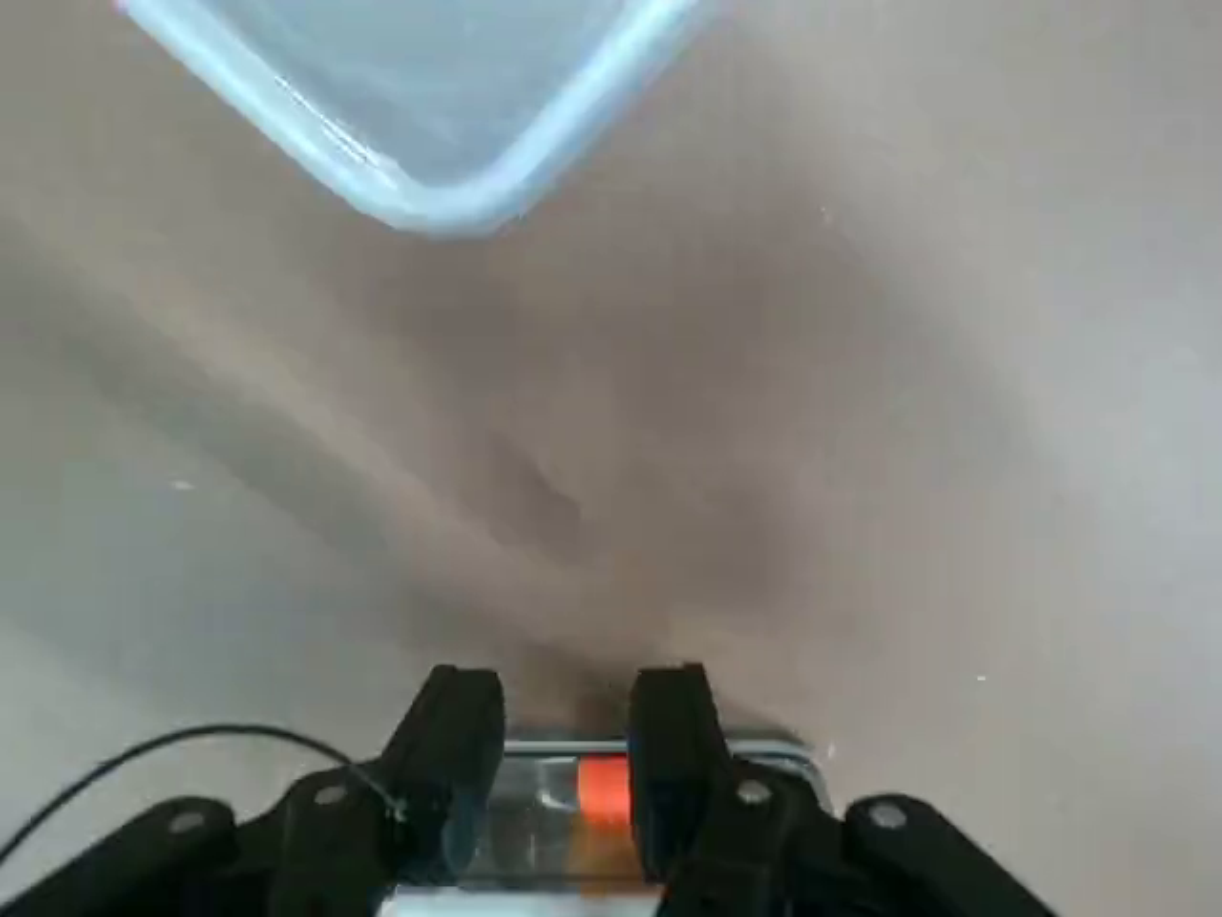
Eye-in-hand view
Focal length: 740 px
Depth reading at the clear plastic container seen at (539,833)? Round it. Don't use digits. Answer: twenty centimetres
